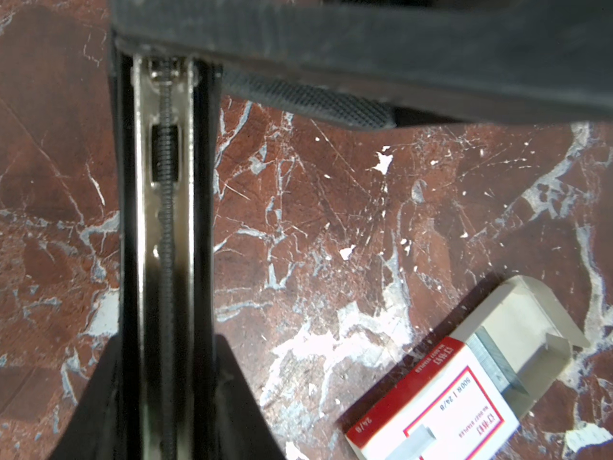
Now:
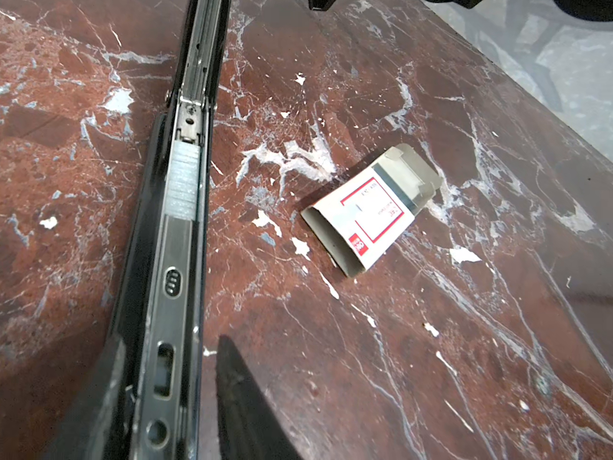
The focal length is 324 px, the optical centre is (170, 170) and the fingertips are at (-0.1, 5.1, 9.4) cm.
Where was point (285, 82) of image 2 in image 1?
[357, 178]
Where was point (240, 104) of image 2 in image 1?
[277, 258]
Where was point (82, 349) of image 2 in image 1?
out of view
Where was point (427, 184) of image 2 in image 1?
[560, 335]
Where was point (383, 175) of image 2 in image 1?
[485, 346]
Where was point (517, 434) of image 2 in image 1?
out of view
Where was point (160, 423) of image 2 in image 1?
out of view
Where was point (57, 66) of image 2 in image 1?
[24, 282]
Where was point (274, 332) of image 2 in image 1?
out of view
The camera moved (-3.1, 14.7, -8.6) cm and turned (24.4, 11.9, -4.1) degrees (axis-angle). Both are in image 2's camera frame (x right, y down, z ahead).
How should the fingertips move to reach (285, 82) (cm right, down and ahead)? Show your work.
Match in image 1: (357, 178)
Lens distortion: small
With the camera's turn undone = (357, 178) rotated by (-24.4, -11.9, 4.1) degrees = (284, 331)
Shift in y = 331 - 82 = 249 px
Pixels from centre = 331 - 170 = 161 px
Depth = (focal length * move down - pixels from centre * move ahead) / shift = (324 * 14.7 - 161 * (-8.6)) / 249 = (4762.8 - (-1384.6)) / 249 = 6147.4 / 249 = 24.7 cm
Right of the camera: about 8.8 cm
Down from the camera: about -6.3 cm
From the fingertips = (right, down, depth) - fingertips = (8.8, -6.3, 24.7) - (-0.1, 5.1, 9.4) = (8.9, -11.4, 15.3) cm
Is that point where the fingertips would close? no
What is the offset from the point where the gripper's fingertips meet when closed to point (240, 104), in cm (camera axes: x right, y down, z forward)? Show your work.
Match in image 1: (277, 258)
Lens distortion: small
With the camera's turn undone = (277, 258) rotated by (-24.4, -11.9, 4.1) degrees = (209, 435)
Shift in y = 435 - 104 = 331 px
Pixels from centre = 435 - 170 = 265 px
Depth = (focal length * move down - pixels from centre * move ahead) / shift = (324 * 14.7 - 265 * (-8.6)) / 331 = (4762.8 - (-2279)) / 331 = 7041.8 / 331 = 21.3 cm
Right of the camera: about 4.6 cm
Down from the camera: about -4.1 cm
From the fingertips = (right, down, depth) - fingertips = (4.6, -4.1, 21.3) - (-0.1, 5.1, 9.4) = (4.7, -9.2, 11.9) cm
Is that point where the fingertips would close? no
